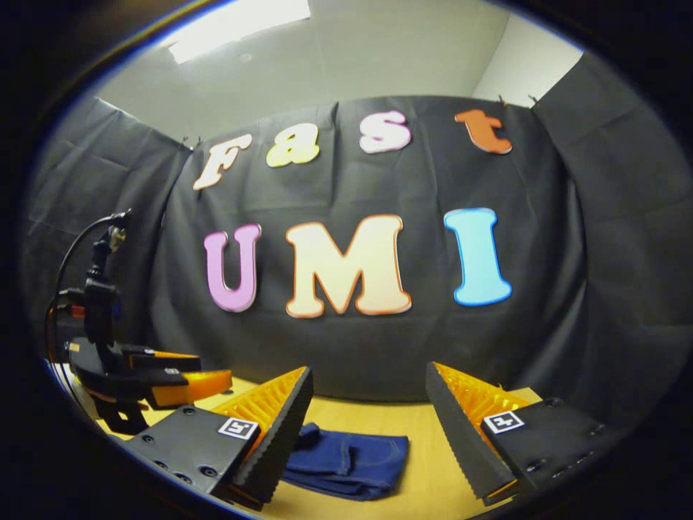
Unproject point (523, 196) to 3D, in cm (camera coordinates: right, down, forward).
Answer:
(54.4, -23.1, 53.6)

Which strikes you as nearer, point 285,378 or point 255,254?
point 285,378

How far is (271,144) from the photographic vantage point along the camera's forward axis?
83.7 cm

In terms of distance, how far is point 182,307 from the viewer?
79.2 centimetres

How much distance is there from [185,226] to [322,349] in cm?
81.0

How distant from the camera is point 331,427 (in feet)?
1.485

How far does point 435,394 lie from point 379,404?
61.7cm

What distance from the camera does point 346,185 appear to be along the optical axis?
28.54 inches

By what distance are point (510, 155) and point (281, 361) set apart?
1139mm

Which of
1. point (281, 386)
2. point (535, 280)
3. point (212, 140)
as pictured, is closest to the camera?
point (281, 386)

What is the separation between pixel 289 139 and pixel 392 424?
3.859 feet

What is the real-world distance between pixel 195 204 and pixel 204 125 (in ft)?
3.431

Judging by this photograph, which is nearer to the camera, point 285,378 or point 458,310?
point 285,378

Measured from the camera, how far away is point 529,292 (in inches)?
19.33

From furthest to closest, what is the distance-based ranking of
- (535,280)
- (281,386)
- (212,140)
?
1. (212,140)
2. (535,280)
3. (281,386)

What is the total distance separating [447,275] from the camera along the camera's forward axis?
58.0 centimetres

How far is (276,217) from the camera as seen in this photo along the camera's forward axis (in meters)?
0.745

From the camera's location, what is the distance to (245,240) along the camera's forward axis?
74.5 cm

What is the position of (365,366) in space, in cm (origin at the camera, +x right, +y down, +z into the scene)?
(5.0, 35.4, 60.8)

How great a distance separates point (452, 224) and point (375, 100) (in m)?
0.774

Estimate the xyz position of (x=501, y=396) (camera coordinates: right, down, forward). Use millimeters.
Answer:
(74, 77, 74)

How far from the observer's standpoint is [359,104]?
826 mm

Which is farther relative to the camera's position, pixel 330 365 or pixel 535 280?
pixel 330 365
